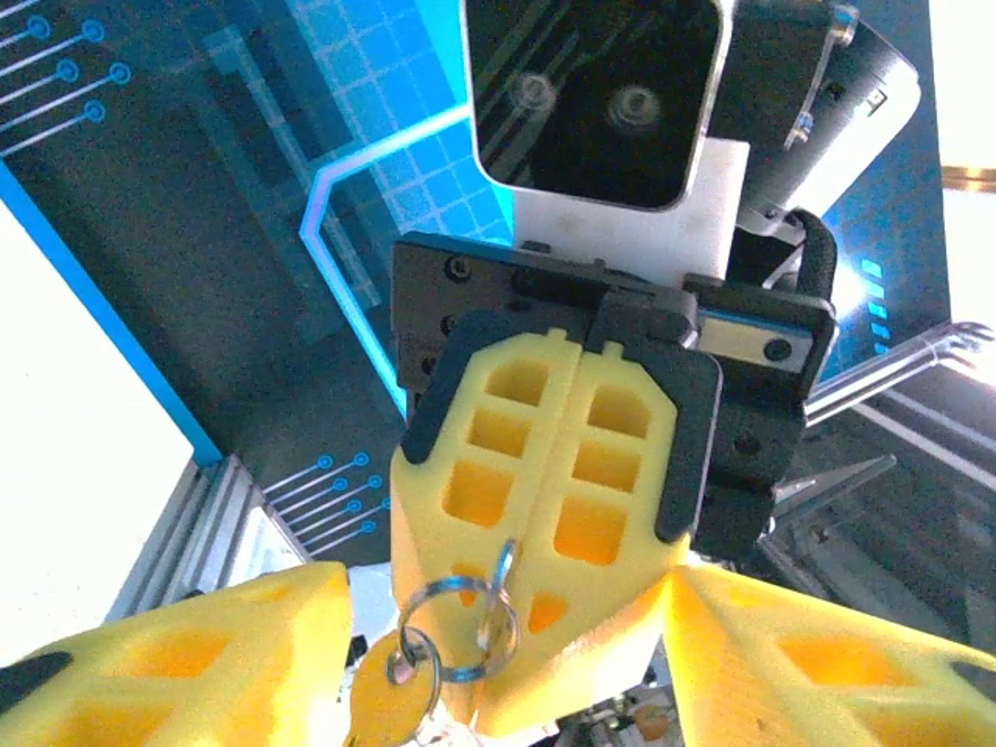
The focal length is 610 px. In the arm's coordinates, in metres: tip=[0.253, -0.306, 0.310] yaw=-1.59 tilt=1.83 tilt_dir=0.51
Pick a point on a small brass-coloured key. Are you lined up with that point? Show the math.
Small brass-coloured key: at (382, 708)
Going straight down, the gripper lands at: (506, 595)
Error right in the image ≈ 0.001 m
Error up in the image ≈ -0.017 m
Image right, in the arm's axes = (cos(yaw), sin(yaw)) = (cos(-1.59), sin(-1.59)) = (-0.019, -1.000)
Image up, in the arm's axes = (-sin(yaw), cos(yaw)) = (1.000, -0.019)
Move = error right * image right + error up * image up = 0.001 * (-0.019, -1.000) + (-0.017) * (1.000, -0.019) = (-0.017, -0.001) m
Target = tip + move = (0.253, -0.306) + (-0.017, -0.001) = (0.236, -0.307) m
Length of the move = sqrt((-0.017)^2 + (-0.001)^2) = 0.017 m
Lined up (within 0.02 m)? 0.017 < 0.02, so yes
